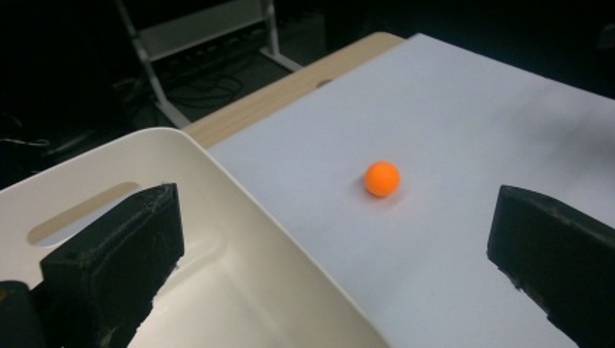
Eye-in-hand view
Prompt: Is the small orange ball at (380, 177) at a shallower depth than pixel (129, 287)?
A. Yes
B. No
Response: B.

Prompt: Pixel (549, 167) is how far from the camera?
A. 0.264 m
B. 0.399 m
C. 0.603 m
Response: B.

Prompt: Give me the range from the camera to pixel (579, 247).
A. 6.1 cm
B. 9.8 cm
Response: A.

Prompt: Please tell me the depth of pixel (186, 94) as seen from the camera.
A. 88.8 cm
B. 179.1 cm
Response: B.

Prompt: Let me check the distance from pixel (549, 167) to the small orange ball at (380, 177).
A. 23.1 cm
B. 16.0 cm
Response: A.

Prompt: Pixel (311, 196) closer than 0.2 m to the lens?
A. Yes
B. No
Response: B.

